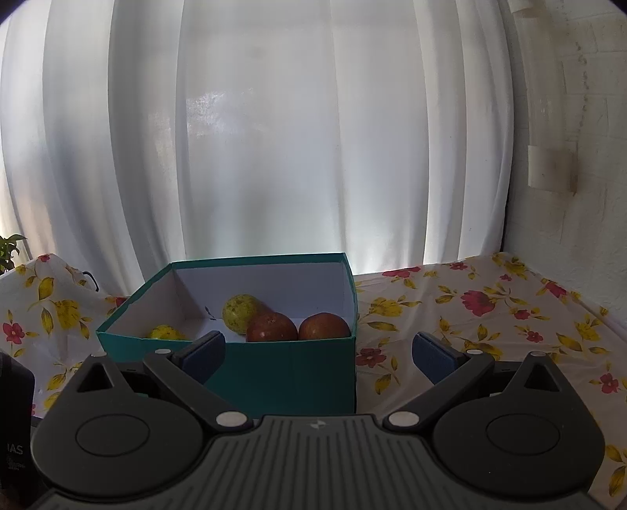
the depth at the yellow-green pear near (238, 312)? A rough figure will do. Write numbers in words.

Forty centimetres.

How far from the camera would you say the surface at (108, 141) is? A rough figure will do. Write numbers in words.

Forty centimetres.

Of the surface at (203, 61) and the box near (289, 373), which is a longer way from the camera?

The surface at (203, 61).

How much distance separates the camera from the surface at (316, 122)? A rough figure will do. Write numbers in words.

Forty-eight centimetres.

The surface at (522, 201) or the surface at (456, 346): which one is nearer the camera?

The surface at (456, 346).

Find the depth of the surface at (482, 89). A rough figure will do. Write numbers in words.

Forty-eight centimetres.

